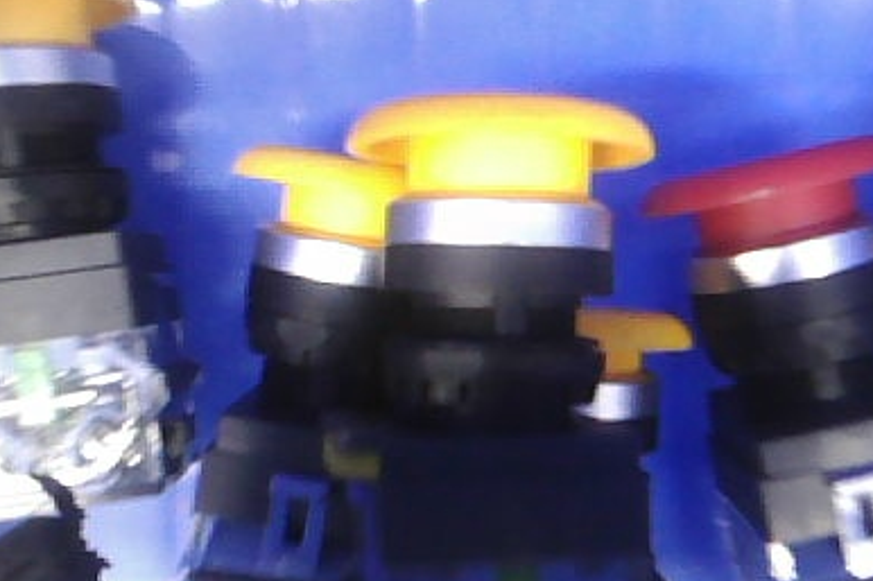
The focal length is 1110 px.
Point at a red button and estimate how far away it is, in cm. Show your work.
Location: (792, 197)
Endpoints: (769, 159), (789, 243)
Size in pixels = √((789 - 769)² + (243 - 159)²) = 86 px
Actual size ≈ 1.3 cm
Distance = focal length × actual size / size in pixels = 1110 × 1.3 / 86 = 16.8 cm
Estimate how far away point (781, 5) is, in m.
0.188
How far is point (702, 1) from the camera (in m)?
0.188
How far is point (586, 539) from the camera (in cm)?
13.1
